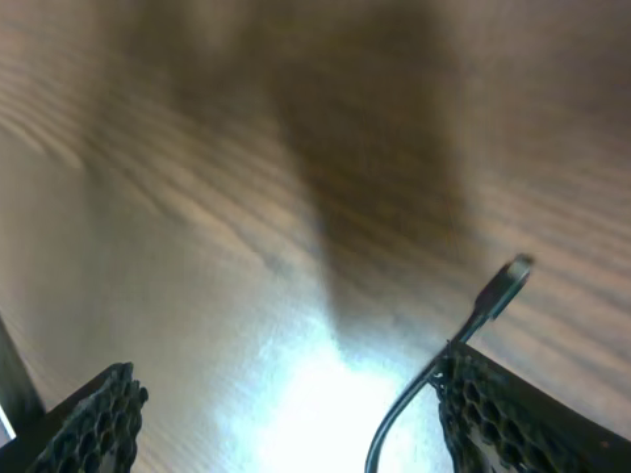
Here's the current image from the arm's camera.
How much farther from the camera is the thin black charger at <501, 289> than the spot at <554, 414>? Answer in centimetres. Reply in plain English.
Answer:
Looks like 14.0 centimetres.
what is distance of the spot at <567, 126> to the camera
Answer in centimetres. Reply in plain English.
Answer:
19.8 centimetres.
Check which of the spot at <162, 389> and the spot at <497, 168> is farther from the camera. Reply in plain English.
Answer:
Looks like the spot at <162, 389>.
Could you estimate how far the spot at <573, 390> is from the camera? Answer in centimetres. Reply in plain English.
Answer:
Depth: 20.0 centimetres.
